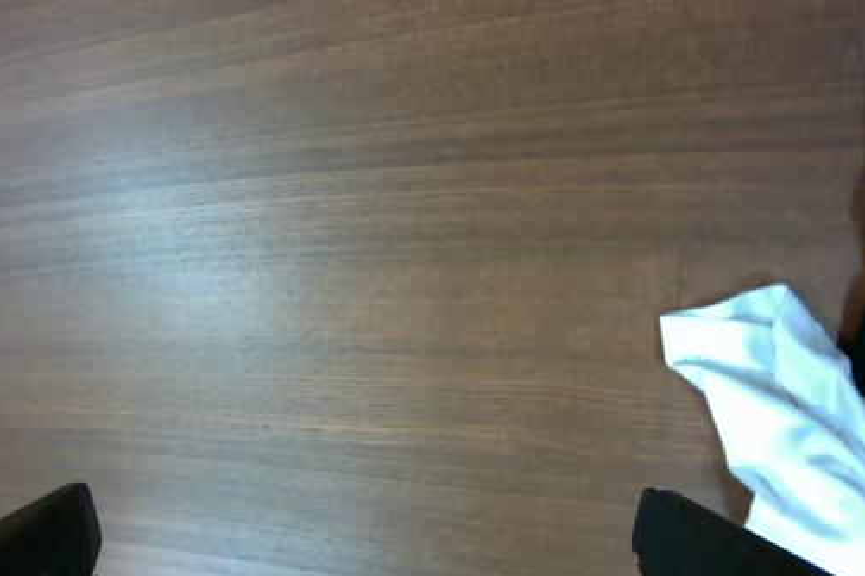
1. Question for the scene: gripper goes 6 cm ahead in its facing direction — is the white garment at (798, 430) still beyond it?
Yes.
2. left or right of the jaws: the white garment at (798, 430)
Right.
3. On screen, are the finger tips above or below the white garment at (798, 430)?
Below.
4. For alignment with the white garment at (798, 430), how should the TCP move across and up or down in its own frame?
Right by 17.8 cm, down by 7.4 cm.
